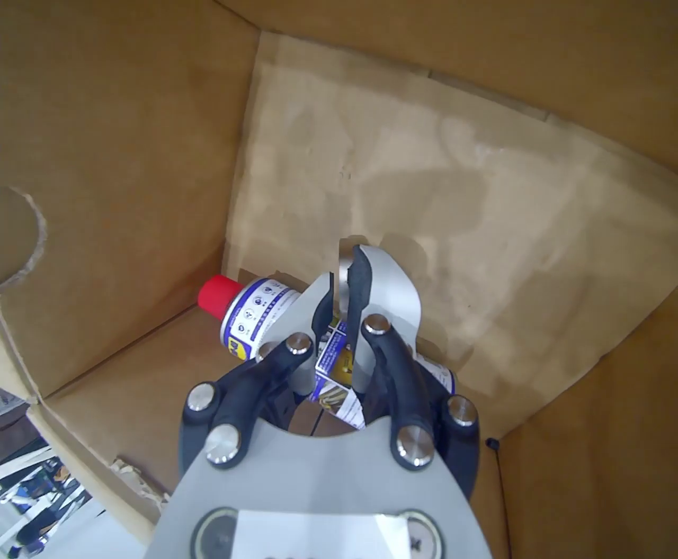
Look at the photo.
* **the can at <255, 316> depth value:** 16.7 cm
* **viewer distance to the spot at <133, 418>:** 14.3 cm
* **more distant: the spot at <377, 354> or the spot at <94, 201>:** the spot at <94, 201>
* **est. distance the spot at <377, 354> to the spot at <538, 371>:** 16.2 cm
